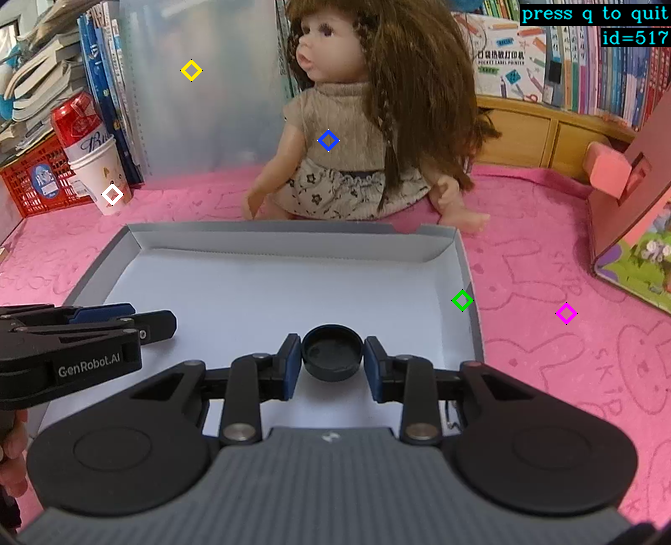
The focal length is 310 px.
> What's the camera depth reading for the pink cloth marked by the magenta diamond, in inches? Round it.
Roughly 7 inches
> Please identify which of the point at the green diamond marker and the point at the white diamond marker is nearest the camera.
The point at the green diamond marker
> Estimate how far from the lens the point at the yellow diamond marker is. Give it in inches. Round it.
Roughly 12 inches
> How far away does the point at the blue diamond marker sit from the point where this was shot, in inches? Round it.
Roughly 10 inches
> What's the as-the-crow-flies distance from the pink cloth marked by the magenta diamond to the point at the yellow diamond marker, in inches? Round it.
Roughly 18 inches
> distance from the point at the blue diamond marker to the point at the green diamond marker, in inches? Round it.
Roughly 7 inches
